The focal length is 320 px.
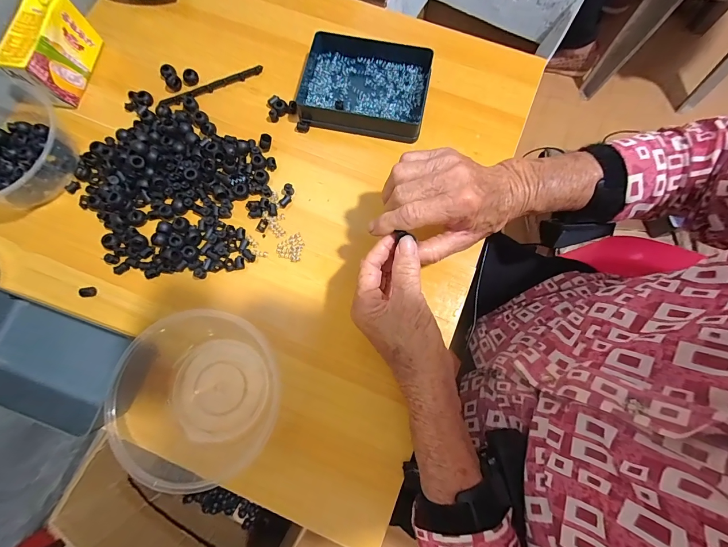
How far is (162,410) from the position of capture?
31.6 cm

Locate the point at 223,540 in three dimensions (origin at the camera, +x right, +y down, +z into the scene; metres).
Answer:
(-0.283, 0.536, 0.644)

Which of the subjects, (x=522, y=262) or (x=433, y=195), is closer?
(x=433, y=195)

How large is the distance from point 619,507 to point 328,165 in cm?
38.2

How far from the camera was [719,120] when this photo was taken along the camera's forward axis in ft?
0.902

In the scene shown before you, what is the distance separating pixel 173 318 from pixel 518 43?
42.45 inches

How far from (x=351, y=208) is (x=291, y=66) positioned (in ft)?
0.698

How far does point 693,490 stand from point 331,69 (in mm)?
486

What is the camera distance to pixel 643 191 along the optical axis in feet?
0.942

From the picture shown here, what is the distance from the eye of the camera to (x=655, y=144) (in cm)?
28.4

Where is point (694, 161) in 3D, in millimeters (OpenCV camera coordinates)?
(283, -96, 274)

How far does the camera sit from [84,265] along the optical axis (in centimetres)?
35.9

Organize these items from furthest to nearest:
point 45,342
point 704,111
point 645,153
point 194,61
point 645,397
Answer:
point 704,111 → point 194,61 → point 45,342 → point 645,153 → point 645,397

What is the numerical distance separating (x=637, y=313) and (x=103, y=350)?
20.12 inches

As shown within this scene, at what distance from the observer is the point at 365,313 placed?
0.260m

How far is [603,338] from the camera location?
0.820 feet

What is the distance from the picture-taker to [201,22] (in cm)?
42.8

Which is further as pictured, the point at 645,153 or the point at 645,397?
the point at 645,153

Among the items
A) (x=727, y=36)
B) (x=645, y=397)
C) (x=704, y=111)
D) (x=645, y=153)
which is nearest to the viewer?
(x=645, y=397)

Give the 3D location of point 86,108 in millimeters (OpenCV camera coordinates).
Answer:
(-349, -207, 404)

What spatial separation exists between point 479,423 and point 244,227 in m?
0.332

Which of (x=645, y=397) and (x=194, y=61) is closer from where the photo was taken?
(x=645, y=397)

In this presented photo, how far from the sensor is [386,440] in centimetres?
31.2
